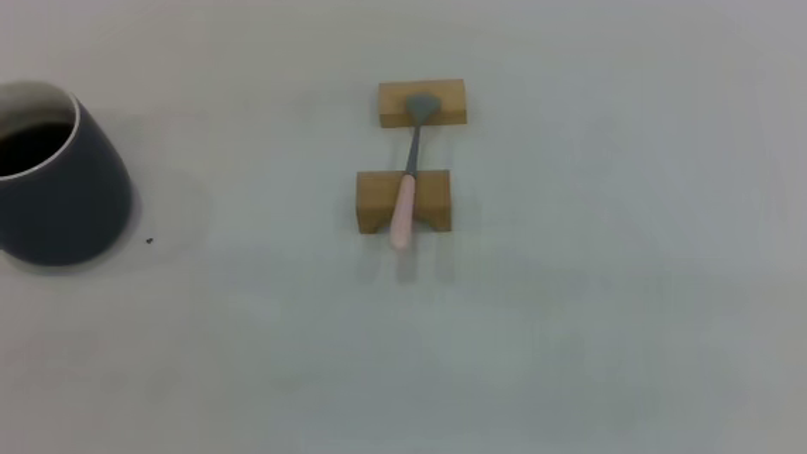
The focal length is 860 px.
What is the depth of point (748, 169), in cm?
57.6
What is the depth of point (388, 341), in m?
0.52
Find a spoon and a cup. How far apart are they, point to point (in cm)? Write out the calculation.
Spoon: pixel (407, 192), depth ≈ 52.9 cm
Cup: pixel (58, 182), depth ≈ 49.2 cm
Gap across the image ≈ 19.6 cm
Depth gap = 52.9 - 49.2 = 3.7 cm
Total distance = √(gap across the image² + depth gap²) = √(19.6² + 3.7²) = 19.9 cm
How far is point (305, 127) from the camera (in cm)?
59.5
